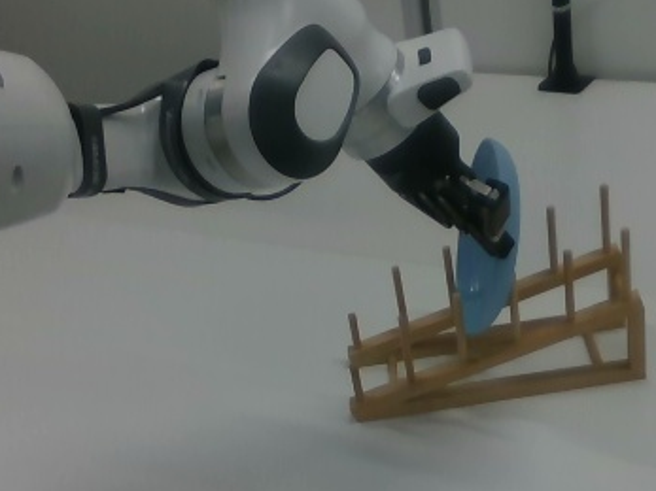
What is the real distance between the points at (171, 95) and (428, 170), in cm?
21.6
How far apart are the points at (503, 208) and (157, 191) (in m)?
0.291
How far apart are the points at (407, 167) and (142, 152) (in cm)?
21.3
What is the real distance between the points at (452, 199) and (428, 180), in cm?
4.3
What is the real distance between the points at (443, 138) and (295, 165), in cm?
17.1
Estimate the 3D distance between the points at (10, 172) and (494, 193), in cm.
43.5
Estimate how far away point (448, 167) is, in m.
0.946
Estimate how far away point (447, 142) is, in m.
0.942
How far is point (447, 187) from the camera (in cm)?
96.8
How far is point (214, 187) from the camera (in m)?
0.858
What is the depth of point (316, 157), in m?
0.820
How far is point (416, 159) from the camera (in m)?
0.930
